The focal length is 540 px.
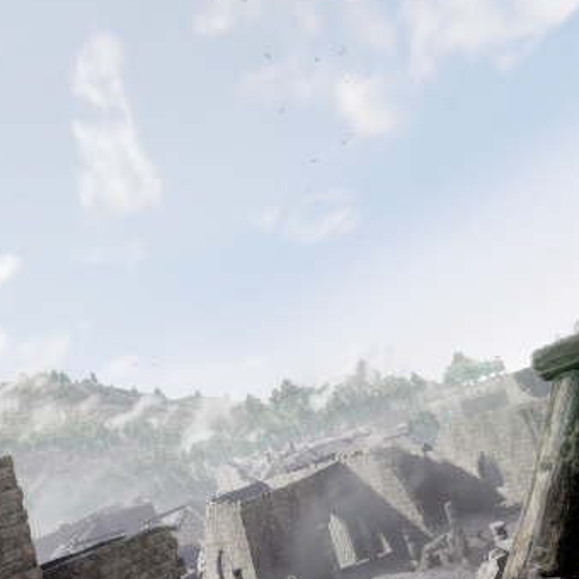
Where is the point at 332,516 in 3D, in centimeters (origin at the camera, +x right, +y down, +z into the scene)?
(311, 1695, 3799)

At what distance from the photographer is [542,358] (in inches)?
261

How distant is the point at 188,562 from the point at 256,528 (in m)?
17.2

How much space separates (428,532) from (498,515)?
19.0 ft

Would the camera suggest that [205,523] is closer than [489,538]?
No

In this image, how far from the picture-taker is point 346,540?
122 ft

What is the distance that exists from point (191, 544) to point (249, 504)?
19.1 metres

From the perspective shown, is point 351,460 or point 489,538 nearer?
point 489,538

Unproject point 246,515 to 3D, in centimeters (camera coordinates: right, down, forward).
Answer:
(-274, 1433, 3211)

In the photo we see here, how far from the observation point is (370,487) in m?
37.7

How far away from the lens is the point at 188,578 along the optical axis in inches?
1482

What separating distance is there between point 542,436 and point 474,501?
41.7 m

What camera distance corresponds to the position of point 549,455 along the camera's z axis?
544 cm

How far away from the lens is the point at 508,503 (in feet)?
128

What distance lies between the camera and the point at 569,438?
218 inches

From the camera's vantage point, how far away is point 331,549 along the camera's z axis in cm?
3203

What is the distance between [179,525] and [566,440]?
2147 inches

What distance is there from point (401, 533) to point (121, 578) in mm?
21684

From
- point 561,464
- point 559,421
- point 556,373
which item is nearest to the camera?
point 561,464

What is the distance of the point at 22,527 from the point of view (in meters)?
18.4

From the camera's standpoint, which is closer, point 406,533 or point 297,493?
point 406,533

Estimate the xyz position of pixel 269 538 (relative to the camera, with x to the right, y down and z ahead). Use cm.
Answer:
(-129, 1625, 3291)

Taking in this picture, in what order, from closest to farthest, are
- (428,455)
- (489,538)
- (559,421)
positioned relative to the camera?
(559,421) < (489,538) < (428,455)
